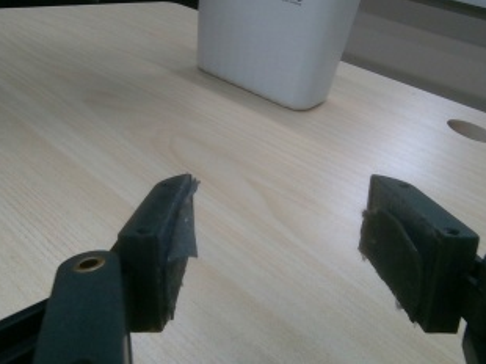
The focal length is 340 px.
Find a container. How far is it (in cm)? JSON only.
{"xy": [278, 41], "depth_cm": 29.6}
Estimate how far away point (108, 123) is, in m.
0.253
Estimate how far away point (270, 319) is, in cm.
15.0
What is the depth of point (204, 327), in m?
0.142
